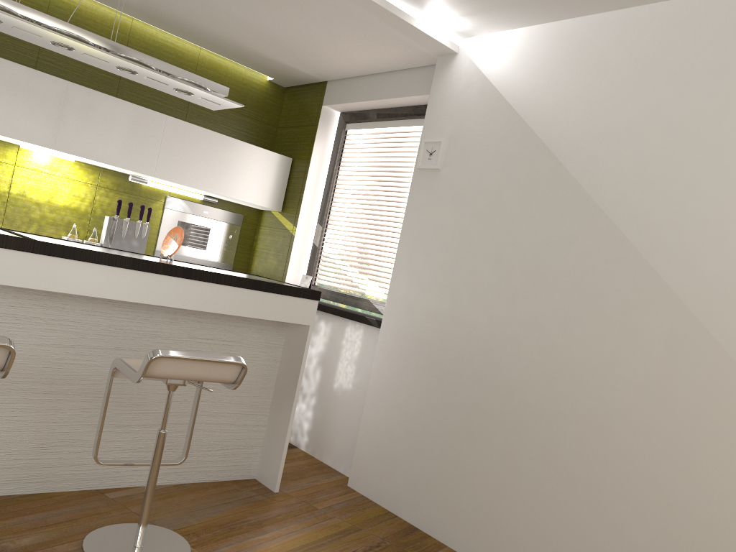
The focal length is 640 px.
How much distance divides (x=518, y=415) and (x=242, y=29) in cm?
293

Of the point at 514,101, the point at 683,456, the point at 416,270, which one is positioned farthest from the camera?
the point at 416,270

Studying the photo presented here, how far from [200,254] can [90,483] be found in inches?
89.1

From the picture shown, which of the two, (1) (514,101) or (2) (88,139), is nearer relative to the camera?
(1) (514,101)

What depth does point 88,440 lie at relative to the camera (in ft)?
9.84

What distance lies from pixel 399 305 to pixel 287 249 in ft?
4.74

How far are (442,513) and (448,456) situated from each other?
294 mm

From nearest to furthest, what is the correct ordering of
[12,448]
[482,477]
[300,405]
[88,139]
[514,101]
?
[12,448], [482,477], [514,101], [88,139], [300,405]

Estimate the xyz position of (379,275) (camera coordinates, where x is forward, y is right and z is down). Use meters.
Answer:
(4.39, 0.08, 0.00)

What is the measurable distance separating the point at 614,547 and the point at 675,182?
1.55 meters

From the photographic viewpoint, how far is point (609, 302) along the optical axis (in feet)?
9.29

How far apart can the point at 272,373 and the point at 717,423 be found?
2230 mm

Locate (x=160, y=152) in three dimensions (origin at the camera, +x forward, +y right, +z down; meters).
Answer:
(4.34, -1.41, -0.84)

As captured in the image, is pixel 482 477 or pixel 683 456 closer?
pixel 683 456

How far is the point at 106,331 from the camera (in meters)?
2.98

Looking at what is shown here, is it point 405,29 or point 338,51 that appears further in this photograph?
point 338,51

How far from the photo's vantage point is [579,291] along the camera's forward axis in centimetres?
295

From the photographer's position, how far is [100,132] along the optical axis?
407 cm

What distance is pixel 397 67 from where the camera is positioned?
4.23 metres

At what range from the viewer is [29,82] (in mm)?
3766

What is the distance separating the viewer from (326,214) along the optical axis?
4.91 m

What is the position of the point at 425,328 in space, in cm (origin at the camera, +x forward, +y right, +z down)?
(361, 32, 30)

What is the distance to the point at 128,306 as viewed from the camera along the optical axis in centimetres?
304
